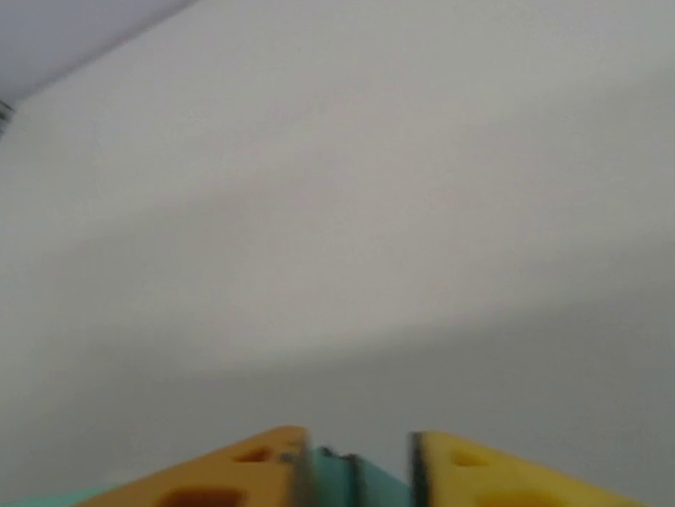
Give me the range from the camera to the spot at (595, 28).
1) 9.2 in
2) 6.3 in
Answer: 1) 9.2 in
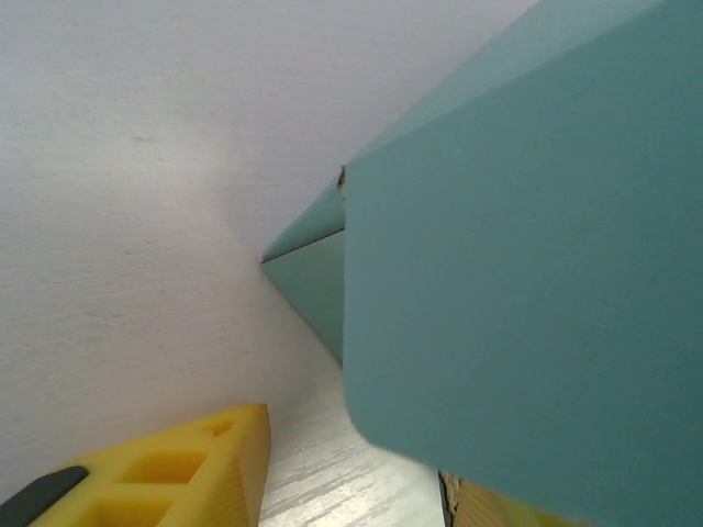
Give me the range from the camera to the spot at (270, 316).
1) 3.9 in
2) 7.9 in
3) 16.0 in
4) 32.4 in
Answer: 1) 3.9 in
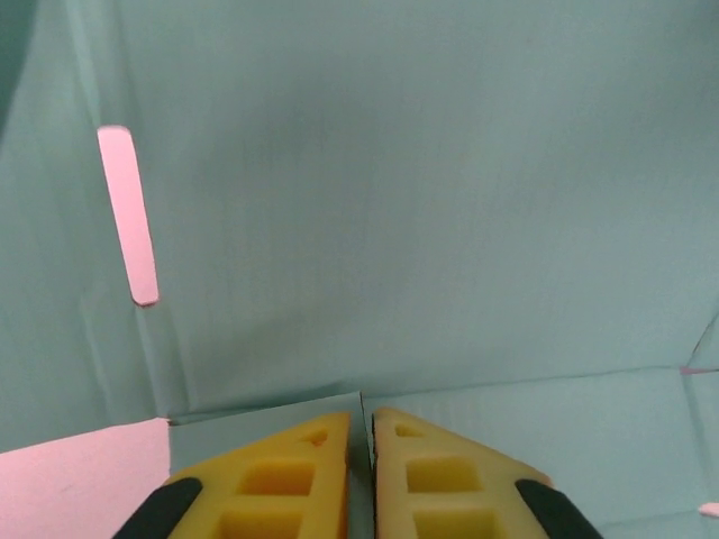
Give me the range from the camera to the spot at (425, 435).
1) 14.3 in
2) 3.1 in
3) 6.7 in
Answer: 2) 3.1 in
